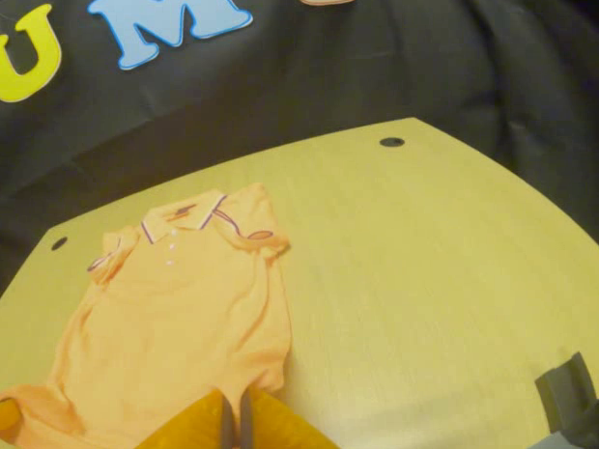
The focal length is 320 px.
Tell me the distance between the camera and the point at [257, 126].
Options: 1260 mm | 724 mm | 416 mm
724 mm
Which is farther out, the point at [370, 281] or the point at [279, 199]?
Options: the point at [370, 281] | the point at [279, 199]
the point at [279, 199]
Is the point at [131, 35] more remote from the camera than the point at [233, 298]?
Options: Yes | No
Yes
Check which of the point at [404, 92] and the point at [349, 202] is farther from the camera.
Options: the point at [404, 92] | the point at [349, 202]
the point at [404, 92]
how far away is the point at [349, 202] from the point at [257, 126]
Options: 189 mm | 377 mm
377 mm
Calculate the distance from the point at [404, 92] to the point at [279, 199].
Options: 505 mm | 267 mm
505 mm
